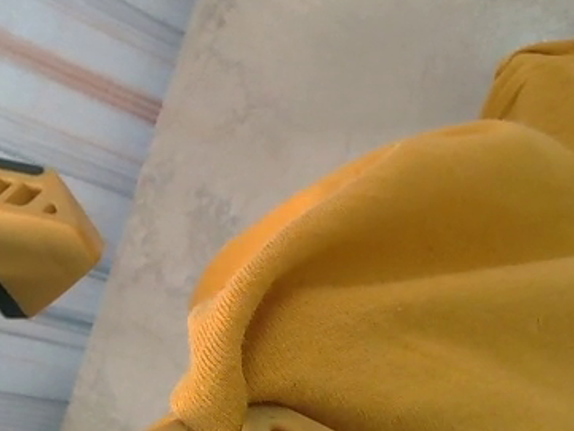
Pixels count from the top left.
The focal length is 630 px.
### how far away is the spot at x=247, y=16 from the camera in this shot
[mm] Digits only.
679

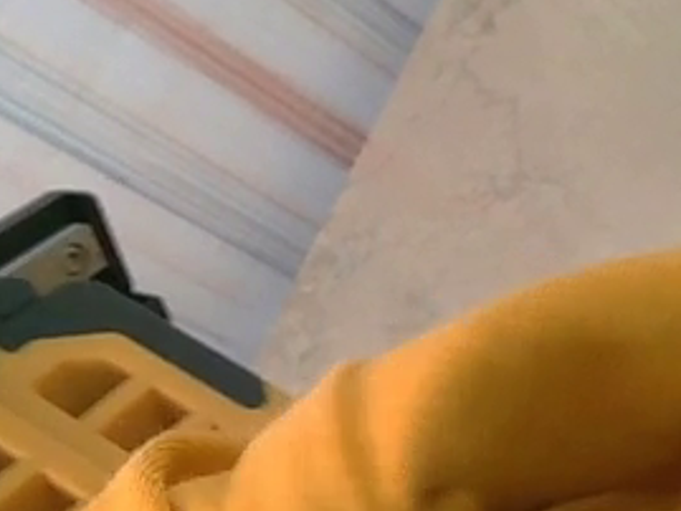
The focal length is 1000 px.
### how far away is the spot at x=621, y=360 from the camera in this shot
[mm] Digits only.
85

